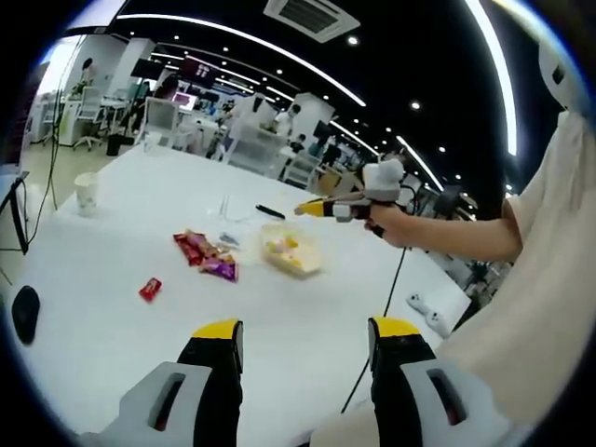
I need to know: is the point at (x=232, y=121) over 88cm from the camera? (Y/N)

Y

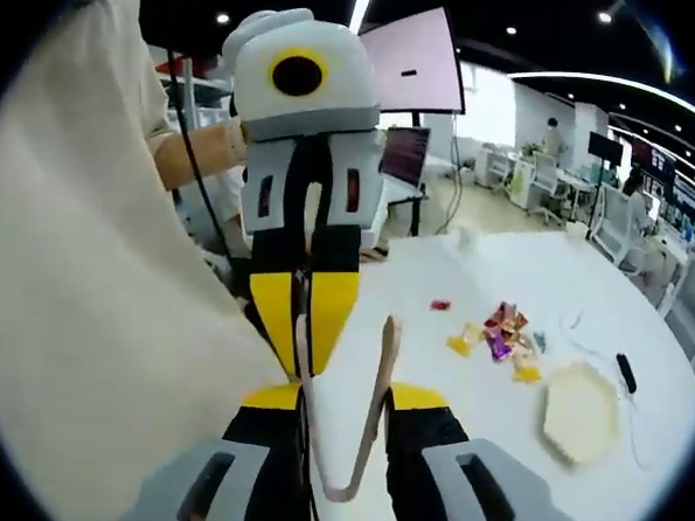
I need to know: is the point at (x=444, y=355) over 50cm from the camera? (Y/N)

N

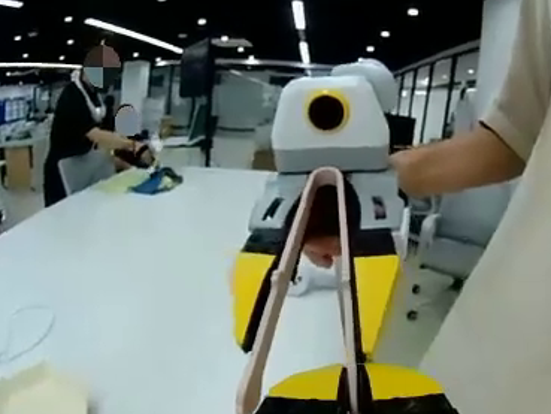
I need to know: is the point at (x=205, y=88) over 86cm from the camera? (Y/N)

Y

